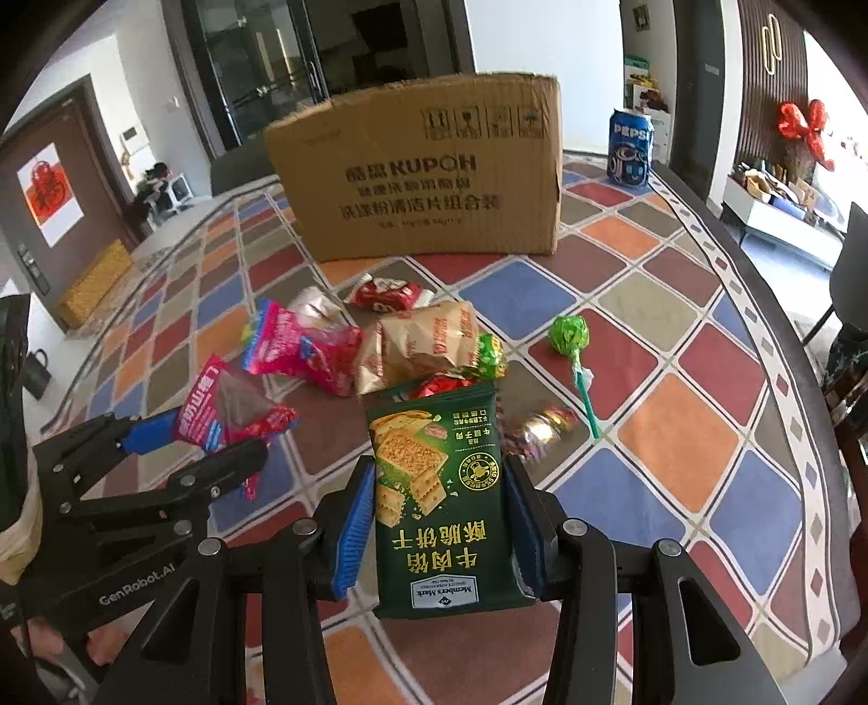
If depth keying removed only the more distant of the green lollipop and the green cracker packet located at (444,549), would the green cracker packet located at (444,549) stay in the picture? Yes.
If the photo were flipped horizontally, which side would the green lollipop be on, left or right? Left.
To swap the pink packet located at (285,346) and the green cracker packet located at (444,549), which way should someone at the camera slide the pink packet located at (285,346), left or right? Right.
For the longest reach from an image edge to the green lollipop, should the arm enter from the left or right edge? Left.
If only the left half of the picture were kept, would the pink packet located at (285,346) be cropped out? No.
